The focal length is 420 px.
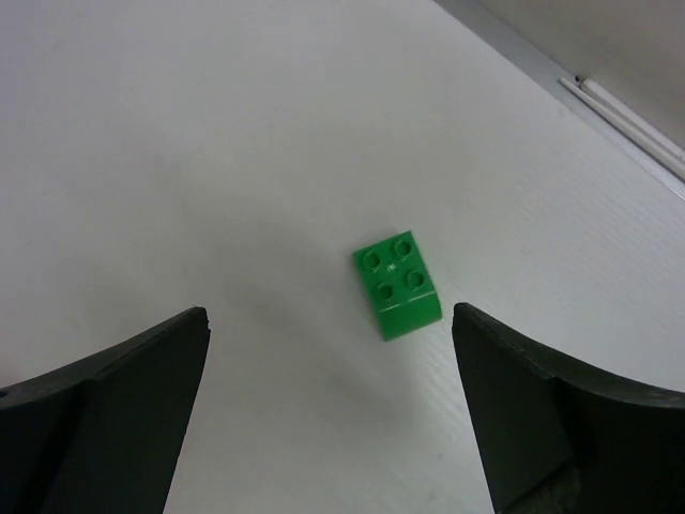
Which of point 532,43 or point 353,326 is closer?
point 353,326

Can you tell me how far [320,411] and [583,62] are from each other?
0.777ft

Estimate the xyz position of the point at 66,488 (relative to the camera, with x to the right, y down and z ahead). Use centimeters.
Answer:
(-4.9, 4.1, 7.4)

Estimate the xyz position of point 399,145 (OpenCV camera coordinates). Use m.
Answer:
(0.030, -0.063, 0.234)

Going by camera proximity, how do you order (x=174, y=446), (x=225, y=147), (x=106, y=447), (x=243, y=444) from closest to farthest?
(x=106, y=447)
(x=174, y=446)
(x=243, y=444)
(x=225, y=147)

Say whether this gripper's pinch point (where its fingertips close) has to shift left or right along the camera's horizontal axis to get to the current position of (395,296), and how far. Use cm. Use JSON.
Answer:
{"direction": "right", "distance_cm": 3.0}

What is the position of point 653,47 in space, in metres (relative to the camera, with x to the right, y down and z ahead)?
(0.150, -0.103, 0.203)

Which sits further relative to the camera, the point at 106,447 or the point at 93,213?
the point at 93,213

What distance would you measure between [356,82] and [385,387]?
16.7 cm

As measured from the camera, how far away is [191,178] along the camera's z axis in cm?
23.2

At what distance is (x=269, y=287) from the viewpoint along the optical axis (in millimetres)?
223

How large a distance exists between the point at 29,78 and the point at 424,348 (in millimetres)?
270

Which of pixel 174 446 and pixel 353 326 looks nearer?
pixel 174 446

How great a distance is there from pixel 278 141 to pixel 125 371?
168mm

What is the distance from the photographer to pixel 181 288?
0.22 metres

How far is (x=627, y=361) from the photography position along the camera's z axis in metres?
0.22

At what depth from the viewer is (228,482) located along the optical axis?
0.686 feet

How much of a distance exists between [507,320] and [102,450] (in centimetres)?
19.0

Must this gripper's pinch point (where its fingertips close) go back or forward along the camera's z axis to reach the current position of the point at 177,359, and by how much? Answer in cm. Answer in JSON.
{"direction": "back", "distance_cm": 2.8}

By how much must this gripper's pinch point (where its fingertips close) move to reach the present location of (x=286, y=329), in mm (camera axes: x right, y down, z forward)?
(-25, 17, 71)

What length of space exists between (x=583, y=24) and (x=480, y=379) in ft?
0.67

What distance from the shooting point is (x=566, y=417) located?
72mm

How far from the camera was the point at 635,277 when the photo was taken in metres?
0.22

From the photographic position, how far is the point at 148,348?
0.10 m

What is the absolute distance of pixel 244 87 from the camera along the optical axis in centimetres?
23.9

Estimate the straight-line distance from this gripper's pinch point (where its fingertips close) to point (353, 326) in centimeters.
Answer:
7.3

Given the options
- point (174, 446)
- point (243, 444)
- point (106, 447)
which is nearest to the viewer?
point (106, 447)
